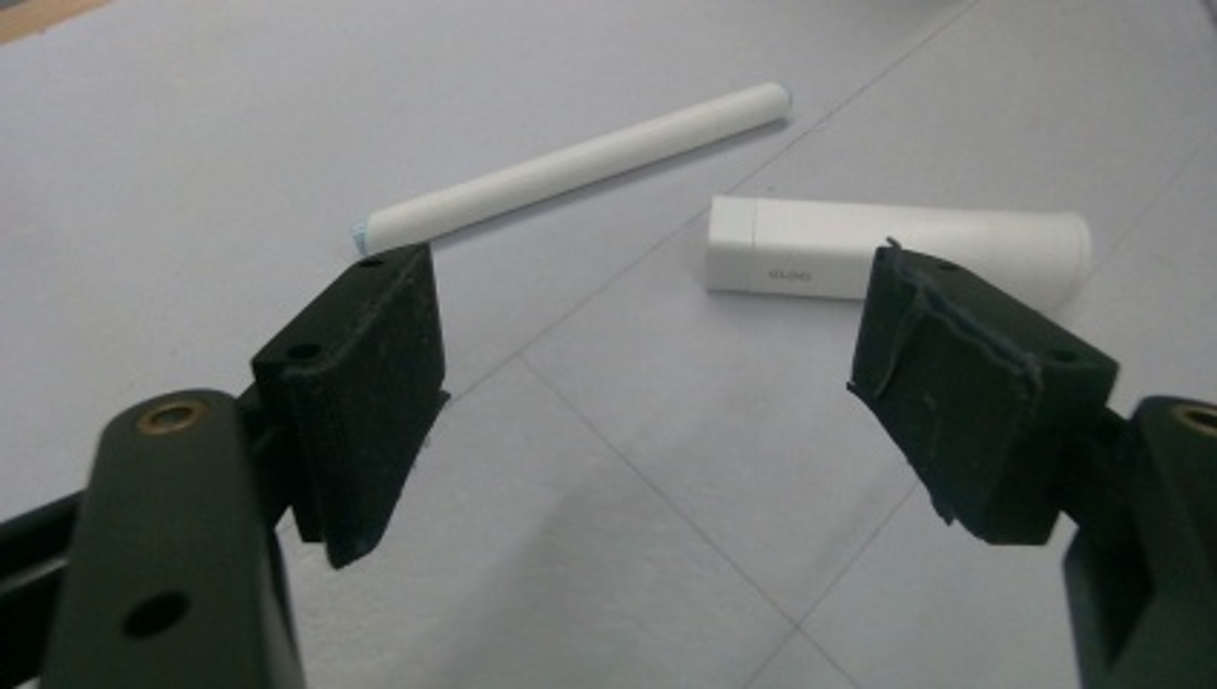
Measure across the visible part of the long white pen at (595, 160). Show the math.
Physical size: about 14.4 cm
Edges: (357, 240), (790, 96)
Apparent size = sqrt((790 - 357)^2 + (240 - 96)^2) = 456 px
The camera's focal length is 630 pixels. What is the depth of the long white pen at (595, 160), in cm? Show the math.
Depth = focal length * physical size / apparent size = 630 * 14.4 / 456 = 19.9 cm
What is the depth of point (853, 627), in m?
0.124
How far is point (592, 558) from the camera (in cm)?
13.6
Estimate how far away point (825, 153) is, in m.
0.200
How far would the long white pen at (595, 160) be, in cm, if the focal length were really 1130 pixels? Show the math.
Depth = focal length * physical size / apparent size = 1130 * 14.4 / 456 = 35.7 cm
